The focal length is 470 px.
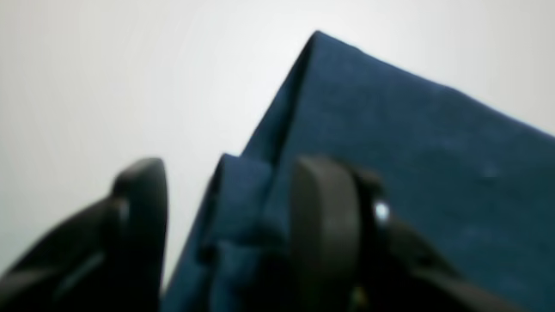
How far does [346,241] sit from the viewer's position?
0.297ft

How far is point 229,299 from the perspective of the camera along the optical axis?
0.433ft

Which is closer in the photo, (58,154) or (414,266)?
(414,266)

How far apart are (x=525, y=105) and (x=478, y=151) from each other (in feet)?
0.104

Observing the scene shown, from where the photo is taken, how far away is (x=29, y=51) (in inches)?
6.61

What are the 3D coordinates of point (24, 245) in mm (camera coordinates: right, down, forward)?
(-83, 29, 144)

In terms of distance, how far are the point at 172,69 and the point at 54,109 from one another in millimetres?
44

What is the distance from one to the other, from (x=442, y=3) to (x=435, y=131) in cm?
5.8

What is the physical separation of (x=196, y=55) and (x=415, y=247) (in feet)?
0.384

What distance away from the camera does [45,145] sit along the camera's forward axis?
0.157 m

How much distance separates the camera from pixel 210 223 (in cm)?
14.1

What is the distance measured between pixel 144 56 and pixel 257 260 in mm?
89

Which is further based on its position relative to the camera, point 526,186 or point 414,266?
point 526,186

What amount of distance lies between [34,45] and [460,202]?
16.3 centimetres

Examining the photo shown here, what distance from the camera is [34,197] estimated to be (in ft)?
0.494

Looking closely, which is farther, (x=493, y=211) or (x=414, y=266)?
(x=493, y=211)

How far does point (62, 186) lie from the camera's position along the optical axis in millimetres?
153

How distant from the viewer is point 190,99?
0.171 meters

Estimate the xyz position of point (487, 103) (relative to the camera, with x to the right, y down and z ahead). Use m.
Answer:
(0.078, -0.019, 0.187)

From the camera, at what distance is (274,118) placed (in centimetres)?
16.9

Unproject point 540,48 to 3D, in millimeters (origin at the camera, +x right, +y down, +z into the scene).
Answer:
(102, -41, 199)
